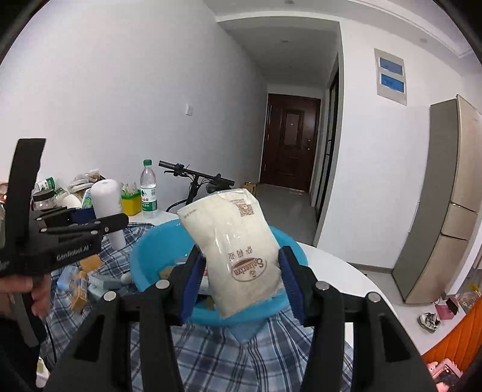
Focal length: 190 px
[INFO] width across the white snack bag at 226,223: 4.6 centimetres
[INFO] more distant of the plaid cloth at 205,351 / the white snack bag at 226,223: The plaid cloth
